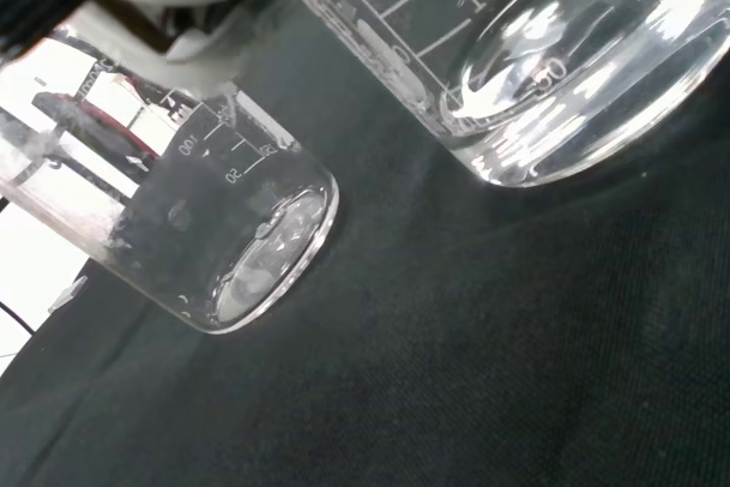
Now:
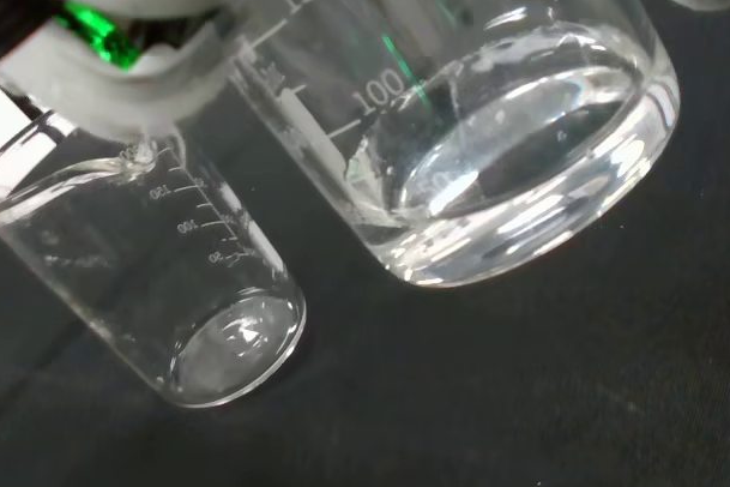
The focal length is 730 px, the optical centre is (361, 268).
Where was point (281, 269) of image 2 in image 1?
[292, 148]
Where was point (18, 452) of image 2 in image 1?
[77, 451]
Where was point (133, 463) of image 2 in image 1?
[177, 408]
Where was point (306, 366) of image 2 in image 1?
[340, 239]
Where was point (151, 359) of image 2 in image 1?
[166, 279]
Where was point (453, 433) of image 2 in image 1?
[514, 204]
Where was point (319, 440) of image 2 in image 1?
[361, 292]
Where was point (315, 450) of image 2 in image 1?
[358, 302]
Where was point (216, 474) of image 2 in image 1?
[256, 376]
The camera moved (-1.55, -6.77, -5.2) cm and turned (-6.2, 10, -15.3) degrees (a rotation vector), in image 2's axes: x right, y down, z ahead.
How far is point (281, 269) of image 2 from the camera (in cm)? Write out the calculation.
Same point in image 1: (292, 148)
Lens distortion: small
With the camera's turn undone = (292, 148) rotated by (6.2, -10, 15.3) degrees = (205, 29)
Parallax in y = 29 − 269 = -240 px
Pixels from centre = 29 − 268 = -239 px
Depth = (focal length × move down − pixels from centre × move ahead) / parallax = (730 × (-6.77) − (-239) × (-5.2)) / (-240) = (-4942.1 − 1242.8) / (-240) = -6184.9 / (-240) = 25.8 cm
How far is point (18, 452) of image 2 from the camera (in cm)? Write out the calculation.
Same point in image 1: (77, 451)
Lens distortion: small
With the camera's turn undone = (77, 451) rotated by (6.2, -10, 15.3) degrees = (-107, 278)
Parallax in y = 278 − 452 = -174 px
Pixels from centre = 278 − 268 = 10 px
Depth = (focal length × move down − pixels from centre × move ahead) / parallax = (730 × (-6.77) − 10 × (-5.2)) / (-174) = (-4942.1 − (-52)) / (-174) = -4890.1 / (-174) = 28.1 cm
